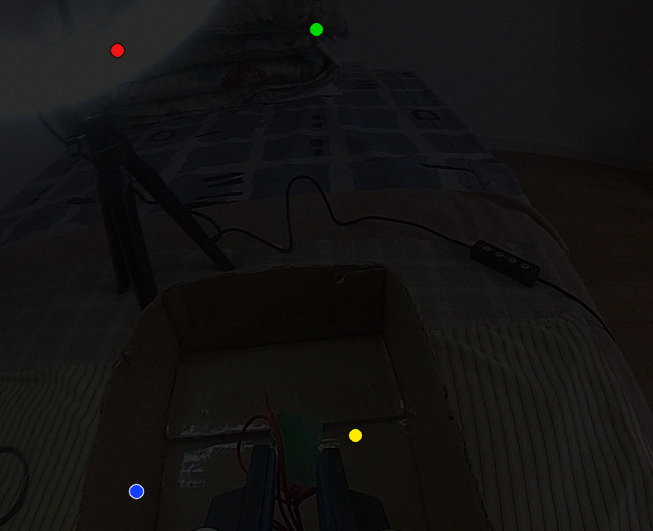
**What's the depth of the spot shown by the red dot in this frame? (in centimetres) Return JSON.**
{"answer_cm": 21.6}

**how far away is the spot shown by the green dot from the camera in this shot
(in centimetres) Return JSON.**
{"answer_cm": 88.5}

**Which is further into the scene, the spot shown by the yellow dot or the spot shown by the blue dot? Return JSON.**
{"answer": "spot shown by the yellow dot"}

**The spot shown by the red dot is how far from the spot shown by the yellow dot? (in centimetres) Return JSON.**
{"answer_cm": 28.1}

